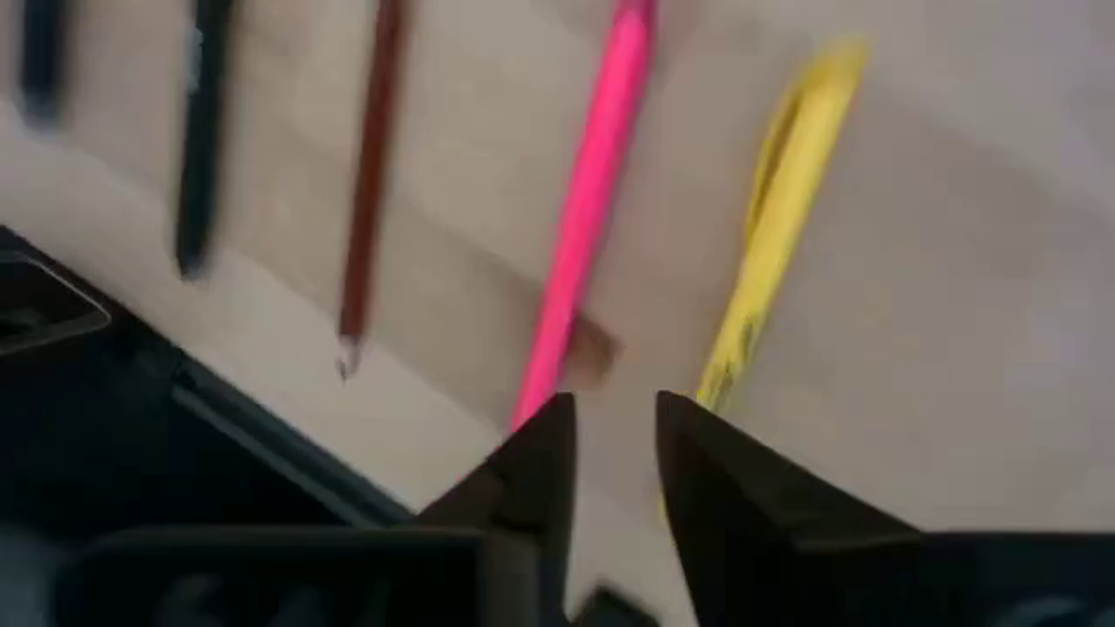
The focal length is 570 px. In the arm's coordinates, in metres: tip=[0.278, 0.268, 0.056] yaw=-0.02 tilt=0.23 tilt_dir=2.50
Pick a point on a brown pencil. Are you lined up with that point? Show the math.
Brown pencil: pixel (377, 105)
Where the gripper would land: (634, 343)
Offset right in the image ≈ -0.071 m
Offset up in the image ≈ 0.064 m
Image right, in the arm's axes = (cos(yaw), sin(yaw)) = (cos(-0.02), sin(-0.02)) = (1.000, -0.020)
Image up, in the arm's axes = (-sin(yaw), cos(yaw)) = (0.020, 1.000)
Move = offset right × image right + offset up × image up = -0.071 × (1.000, -0.020) + 0.064 × (0.020, 1.000) = (-0.070, 0.065) m
New position = tip + move = (0.278, 0.268) + (-0.070, 0.065) = (0.208, 0.333) m
Length of the move = √((-0.070)² + 0.065²) = 0.096 m
Lined up (within 0.02 m)? 0.096 ≥ 0.02, so no
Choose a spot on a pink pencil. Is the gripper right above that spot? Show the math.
Pink pencil: pixel (624, 63)
Where the gripper would land: (634, 343)
Offset right in the image ≈ -0.004 m
Offset up in the image ≈ 0.072 m
Image right, in the arm's axes = (cos(yaw), sin(yaw)) = (cos(-0.02), sin(-0.02)) = (1.000, -0.020)
Image up, in the arm's axes = (-sin(yaw), cos(yaw)) = (0.020, 1.000)
Move = offset right × image right + offset up × image up = -0.004 × (1.000, -0.020) + 0.072 × (0.020, 1.000) = (-0.003, 0.072) m
New position = tip + move = (0.278, 0.268) + (-0.003, 0.072) = (0.275, 0.340) m
Length of the move = √((-0.003)² + 0.072²) = 0.072 m
Lined up (within 0.02 m)? 0.072 ≥ 0.02, so no
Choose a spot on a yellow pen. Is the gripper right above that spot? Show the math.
Yellow pen: pixel (804, 133)
Where the gripper would land: (634, 343)
Offset right in the image ≈ 0.039 m
Offset up in the image ≈ 0.056 m
Image right, in the arm's axes = (cos(yaw), sin(yaw)) = (cos(-0.02), sin(-0.02)) = (1.000, -0.020)
Image up, in the arm's axes = (-sin(yaw), cos(yaw)) = (0.020, 1.000)
Move = offset right × image right + offset up × image up = 0.039 × (1.000, -0.020) + 0.056 × (0.020, 1.000) = (0.040, 0.055) m
New position = tip + move = (0.278, 0.268) + (0.040, 0.055) = (0.318, 0.323) m
Length of the move = √(0.040² + 0.055²) = 0.068 m
Lined up (within 0.02 m)? 0.068 ≥ 0.02, so no
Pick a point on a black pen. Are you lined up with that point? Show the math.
Black pen: pixel (206, 87)
Where the gripper would land: (634, 343)
Offset right in the image ≈ -0.122 m
Offset up in the image ≈ 0.070 m
Image right, in the arm's axes = (cos(yaw), sin(yaw)) = (cos(-0.02), sin(-0.02)) = (1.000, -0.020)
Image up, in the arm's axes = (-sin(yaw), cos(yaw)) = (0.020, 1.000)
Move = offset right × image right + offset up × image up = -0.122 × (1.000, -0.020) + 0.070 × (0.020, 1.000) = (-0.121, 0.072) m
New position = tip + move = (0.278, 0.268) + (-0.121, 0.072) = (0.157, 0.340) m
Length of the move = √((-0.121)² + 0.072²) = 0.141 m
Lined up (within 0.02 m)? 0.141 ≥ 0.02, so no
